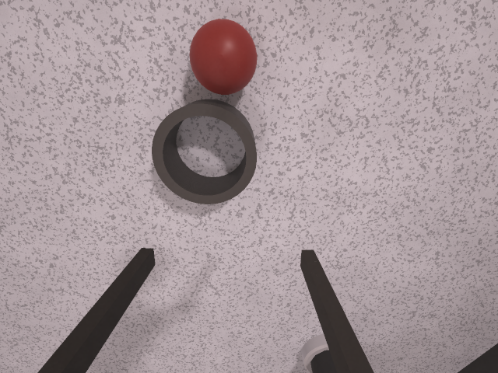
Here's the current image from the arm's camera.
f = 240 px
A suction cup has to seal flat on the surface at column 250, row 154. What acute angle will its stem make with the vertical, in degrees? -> Approx. 1 deg.
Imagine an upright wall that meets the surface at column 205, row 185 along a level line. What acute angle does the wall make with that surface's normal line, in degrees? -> Approx. 90 deg.
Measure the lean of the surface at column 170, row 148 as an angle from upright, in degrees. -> Approx. 0 deg.
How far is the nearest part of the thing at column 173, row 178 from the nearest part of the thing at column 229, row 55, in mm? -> Approx. 8 millimeters.
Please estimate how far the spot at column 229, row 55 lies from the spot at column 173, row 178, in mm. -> Approx. 119 millimeters.
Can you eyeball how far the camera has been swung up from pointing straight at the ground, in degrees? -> Approx. 24 deg.
